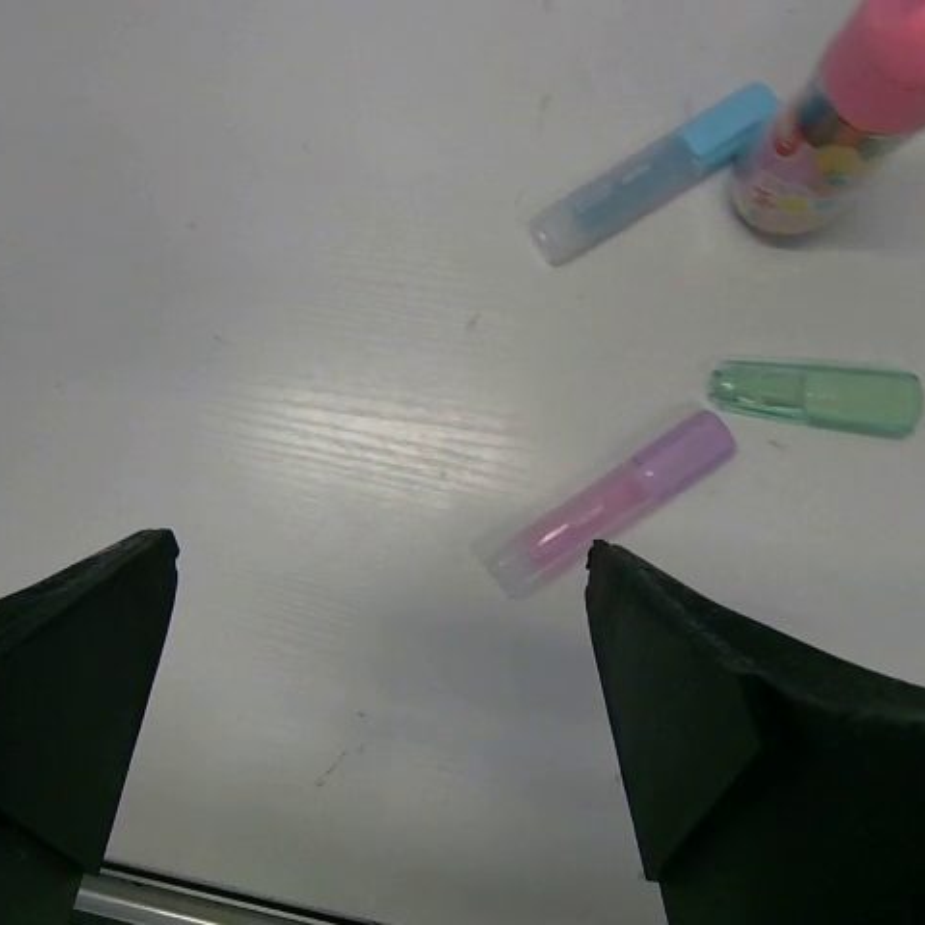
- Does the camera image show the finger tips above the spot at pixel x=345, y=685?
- Yes
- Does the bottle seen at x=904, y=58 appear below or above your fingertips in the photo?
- Above
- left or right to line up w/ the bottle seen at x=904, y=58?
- Right
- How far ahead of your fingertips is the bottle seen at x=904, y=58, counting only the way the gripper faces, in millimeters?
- Approx. 143 millimeters
